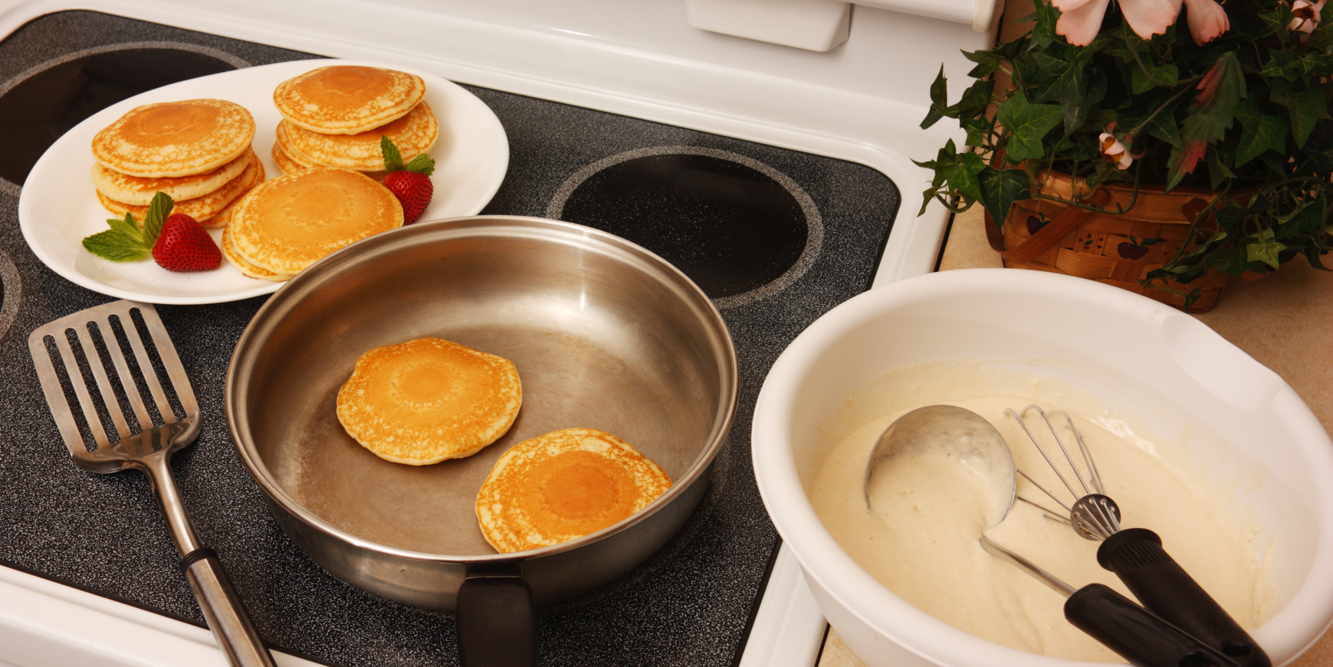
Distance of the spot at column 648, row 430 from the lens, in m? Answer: It's roughly 0.566 m from the lens.
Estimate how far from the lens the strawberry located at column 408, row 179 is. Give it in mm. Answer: Estimated at 662 mm.
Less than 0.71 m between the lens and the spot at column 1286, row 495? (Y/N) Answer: Y.
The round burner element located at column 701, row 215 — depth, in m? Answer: Roughly 0.686 m.
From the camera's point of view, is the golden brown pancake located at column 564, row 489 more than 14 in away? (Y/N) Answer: Y.
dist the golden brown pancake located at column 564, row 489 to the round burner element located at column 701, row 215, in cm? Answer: Around 24.7 cm.
